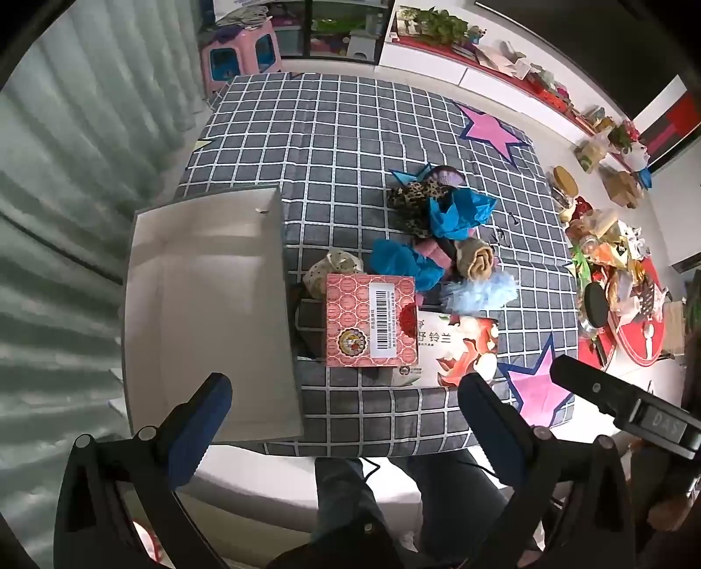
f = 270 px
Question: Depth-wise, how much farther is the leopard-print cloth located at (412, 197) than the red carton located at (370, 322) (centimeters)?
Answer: The gap is 15.5 centimetres.

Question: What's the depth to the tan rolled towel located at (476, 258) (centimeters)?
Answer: 33.7 centimetres.

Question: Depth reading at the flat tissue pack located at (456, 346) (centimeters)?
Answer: Approximately 30.0 centimetres.

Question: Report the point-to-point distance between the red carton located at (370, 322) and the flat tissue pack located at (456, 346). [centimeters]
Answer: About 14.8 centimetres, straight-line.

